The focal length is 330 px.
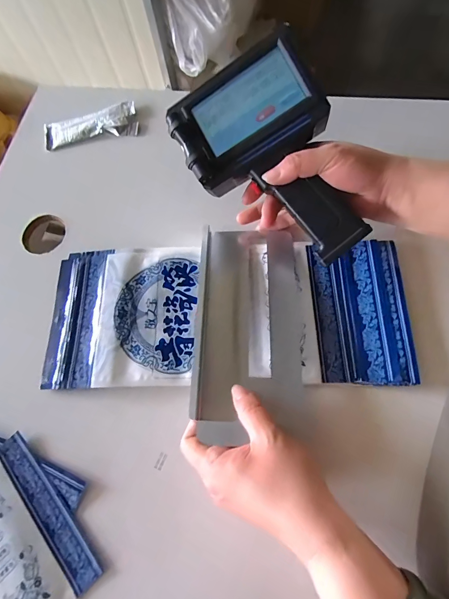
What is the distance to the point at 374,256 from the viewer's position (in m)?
0.351

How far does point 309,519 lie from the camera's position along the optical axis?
0.212m

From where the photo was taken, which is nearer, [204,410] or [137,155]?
[204,410]

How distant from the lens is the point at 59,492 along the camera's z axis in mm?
300

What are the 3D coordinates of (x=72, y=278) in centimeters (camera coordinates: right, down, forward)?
(-17.5, -2.4, 37.6)

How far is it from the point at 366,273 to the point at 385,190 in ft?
0.281

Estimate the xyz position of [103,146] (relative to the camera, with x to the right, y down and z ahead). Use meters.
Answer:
(-0.166, -0.209, 0.444)

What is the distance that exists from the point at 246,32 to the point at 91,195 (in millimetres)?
865

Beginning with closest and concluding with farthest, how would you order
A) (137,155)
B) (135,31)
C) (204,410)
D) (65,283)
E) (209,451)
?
(209,451), (204,410), (65,283), (137,155), (135,31)

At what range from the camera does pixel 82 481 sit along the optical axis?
303 millimetres

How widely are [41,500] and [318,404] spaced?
270 millimetres

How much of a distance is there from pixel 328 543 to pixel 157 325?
0.763ft

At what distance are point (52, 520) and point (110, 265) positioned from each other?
251 mm

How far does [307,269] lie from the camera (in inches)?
14.06

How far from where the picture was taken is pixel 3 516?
294 mm

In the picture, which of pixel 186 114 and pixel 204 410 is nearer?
pixel 204 410

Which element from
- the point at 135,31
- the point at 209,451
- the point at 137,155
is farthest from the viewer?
the point at 135,31

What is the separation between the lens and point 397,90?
1374 mm

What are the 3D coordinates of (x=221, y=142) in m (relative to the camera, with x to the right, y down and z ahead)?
(-0.003, -0.151, 0.316)

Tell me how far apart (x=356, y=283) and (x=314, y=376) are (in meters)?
0.110

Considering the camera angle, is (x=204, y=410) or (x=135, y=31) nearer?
(x=204, y=410)

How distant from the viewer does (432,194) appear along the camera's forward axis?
0.965ft

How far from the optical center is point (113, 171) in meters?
0.442
